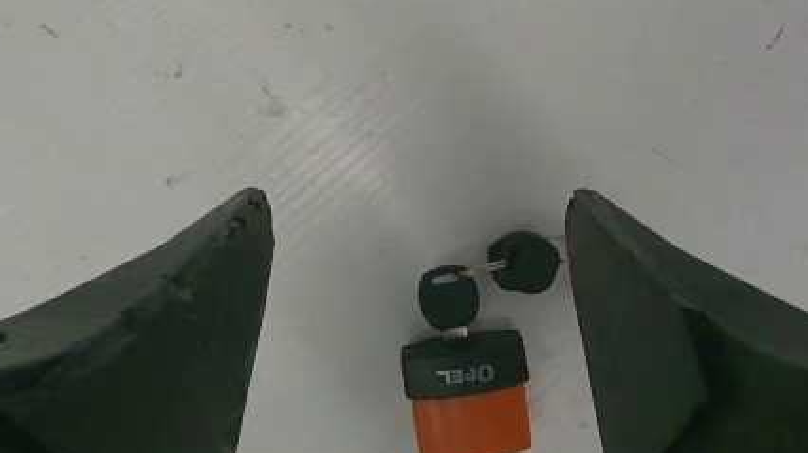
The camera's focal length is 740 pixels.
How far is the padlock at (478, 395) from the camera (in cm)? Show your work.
Real size ≈ 4.1 cm
Edge pixels: (413, 406), (523, 389)
Apparent size = √((523 − 413)² + (406 − 389)²) = 111 px
Depth = focal length × real size ÷ apparent size = 740 × 4.1 ÷ 111 = 27.3 cm
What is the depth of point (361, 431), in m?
0.283
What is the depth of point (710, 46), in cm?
30.2
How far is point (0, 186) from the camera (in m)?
0.290
